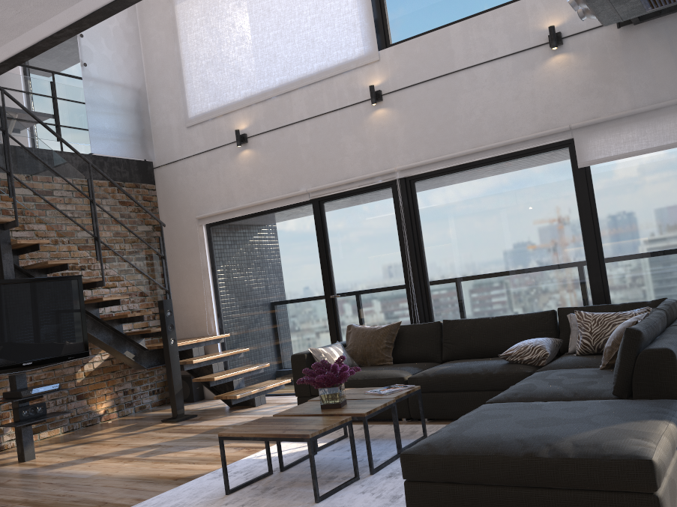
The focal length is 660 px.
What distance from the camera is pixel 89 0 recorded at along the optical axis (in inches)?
130

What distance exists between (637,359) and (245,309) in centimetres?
496

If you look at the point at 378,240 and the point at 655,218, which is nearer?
the point at 655,218

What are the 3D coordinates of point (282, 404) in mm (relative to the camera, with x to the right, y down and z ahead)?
(-570, 1526, 6700)

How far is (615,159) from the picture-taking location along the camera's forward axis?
17.5ft

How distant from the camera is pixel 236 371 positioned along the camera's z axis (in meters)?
6.92

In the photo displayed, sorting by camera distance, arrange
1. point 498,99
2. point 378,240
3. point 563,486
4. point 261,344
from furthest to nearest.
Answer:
1. point 261,344
2. point 378,240
3. point 498,99
4. point 563,486

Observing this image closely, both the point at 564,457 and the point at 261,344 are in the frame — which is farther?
the point at 261,344

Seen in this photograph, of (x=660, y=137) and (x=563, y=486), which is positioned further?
(x=660, y=137)

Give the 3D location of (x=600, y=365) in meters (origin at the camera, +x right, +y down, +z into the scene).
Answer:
(1.60, 0.69, 4.11)

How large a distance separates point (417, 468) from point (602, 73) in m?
3.93

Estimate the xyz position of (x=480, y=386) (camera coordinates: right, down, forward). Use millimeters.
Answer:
(1004, 941, 4701)

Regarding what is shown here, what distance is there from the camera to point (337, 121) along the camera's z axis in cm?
672

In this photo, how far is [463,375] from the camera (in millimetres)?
4783

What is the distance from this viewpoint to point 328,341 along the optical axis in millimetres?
6939

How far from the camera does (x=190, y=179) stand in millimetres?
7851

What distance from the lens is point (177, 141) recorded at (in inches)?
313

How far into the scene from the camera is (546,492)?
8.20 feet

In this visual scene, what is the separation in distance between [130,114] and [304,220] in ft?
8.64

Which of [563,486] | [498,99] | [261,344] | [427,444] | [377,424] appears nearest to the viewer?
[563,486]

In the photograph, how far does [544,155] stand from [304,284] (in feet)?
9.12

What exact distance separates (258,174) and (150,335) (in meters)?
2.09

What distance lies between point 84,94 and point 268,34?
7.18 ft
